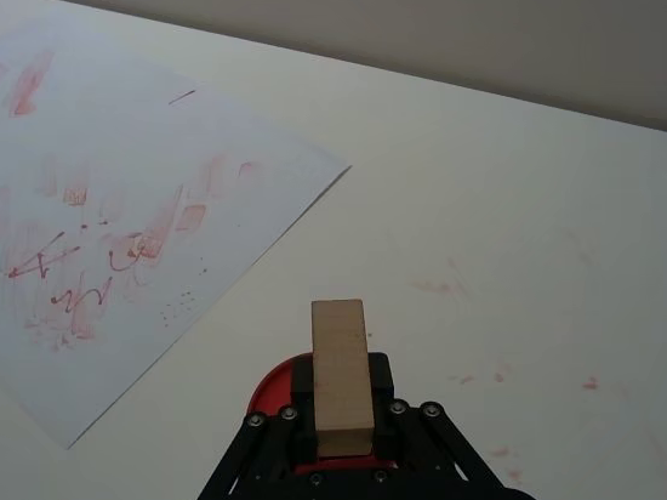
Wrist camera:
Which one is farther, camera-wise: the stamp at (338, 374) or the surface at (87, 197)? The surface at (87, 197).
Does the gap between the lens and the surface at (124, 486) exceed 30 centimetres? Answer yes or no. No.
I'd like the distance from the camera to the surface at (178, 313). 24.6 centimetres.
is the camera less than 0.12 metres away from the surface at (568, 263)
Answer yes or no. No.
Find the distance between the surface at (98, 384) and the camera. 22.8 centimetres.
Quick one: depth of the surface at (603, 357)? 24.2 centimetres.
